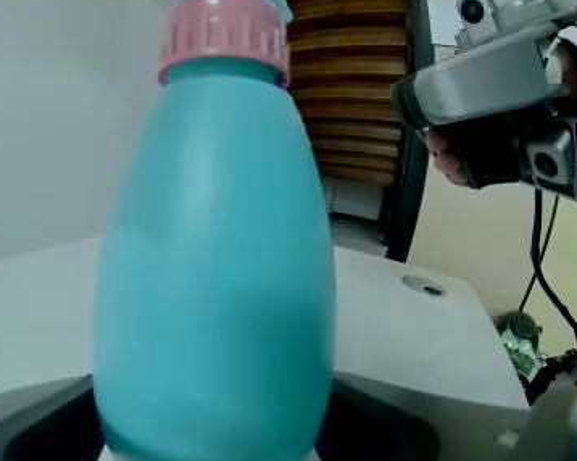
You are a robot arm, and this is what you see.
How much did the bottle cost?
I can't tell the bottle's price from a photo.
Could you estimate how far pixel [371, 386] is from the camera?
It's 8.7 cm away.
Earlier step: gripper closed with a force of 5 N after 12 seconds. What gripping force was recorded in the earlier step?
The recorded gripping force was 5 N.
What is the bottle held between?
The dark gripper fingers.
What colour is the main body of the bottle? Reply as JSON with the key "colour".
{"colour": "turquoise"}
